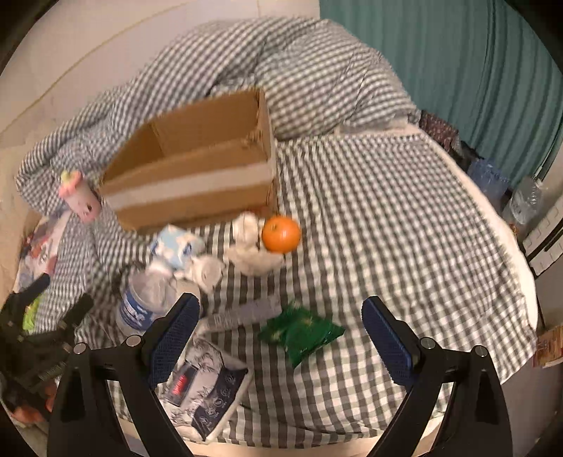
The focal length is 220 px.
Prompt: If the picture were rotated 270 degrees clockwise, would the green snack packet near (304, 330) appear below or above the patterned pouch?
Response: Above.

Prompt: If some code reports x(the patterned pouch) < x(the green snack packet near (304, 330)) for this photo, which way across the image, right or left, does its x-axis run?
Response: Right.

